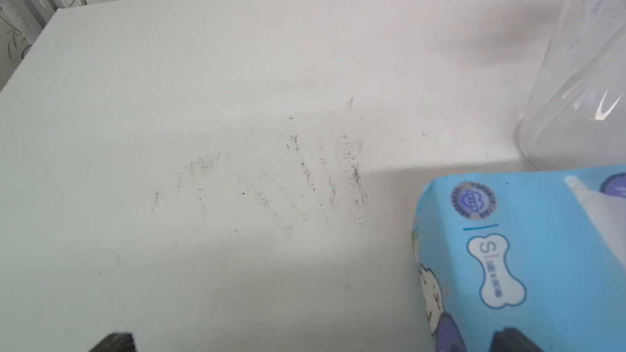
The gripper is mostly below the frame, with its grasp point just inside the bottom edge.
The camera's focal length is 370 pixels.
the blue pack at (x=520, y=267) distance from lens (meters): 0.116
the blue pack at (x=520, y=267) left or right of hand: right
